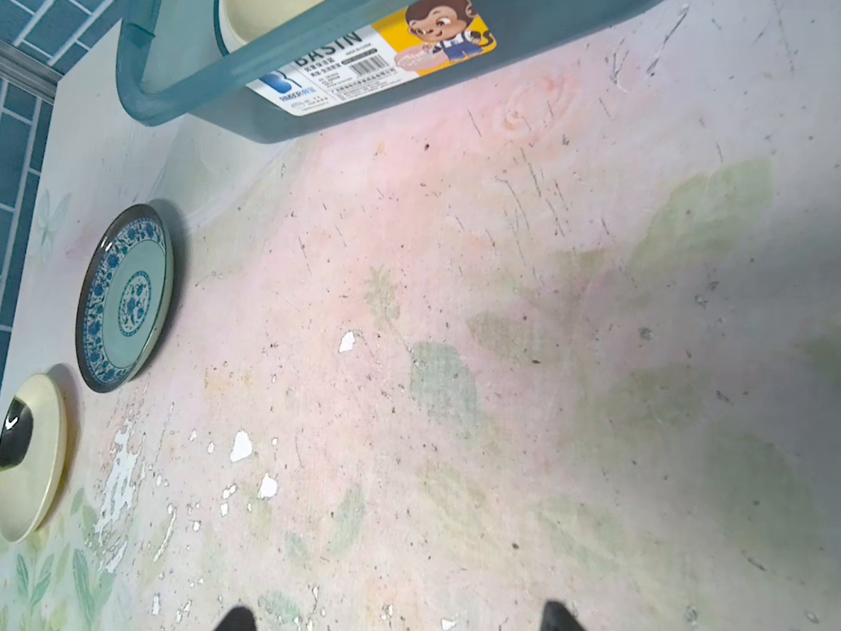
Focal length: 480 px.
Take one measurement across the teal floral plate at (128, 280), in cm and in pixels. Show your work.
Actual size ~ 15.3 cm
Opposite edges: (101, 392), (147, 206)
Apparent size = sqrt((147 - 101)**2 + (392 - 206)**2) = 192 px
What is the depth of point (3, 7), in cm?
59.9
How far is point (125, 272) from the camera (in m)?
0.435
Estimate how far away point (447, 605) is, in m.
0.206
